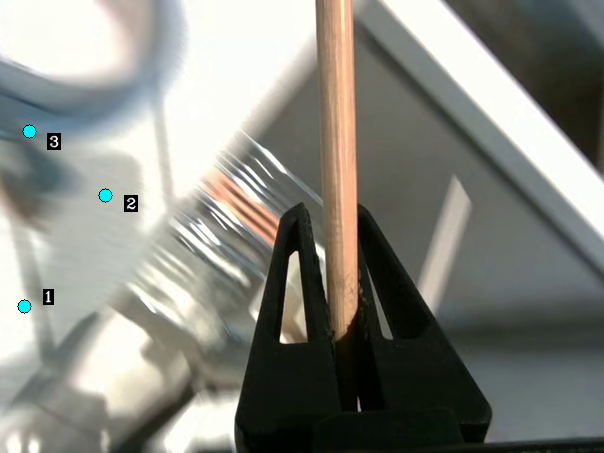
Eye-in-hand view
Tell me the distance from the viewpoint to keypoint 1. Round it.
23 cm
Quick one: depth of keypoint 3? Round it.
25 cm
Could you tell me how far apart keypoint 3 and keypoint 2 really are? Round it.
6 cm
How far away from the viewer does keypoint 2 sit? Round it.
26 cm
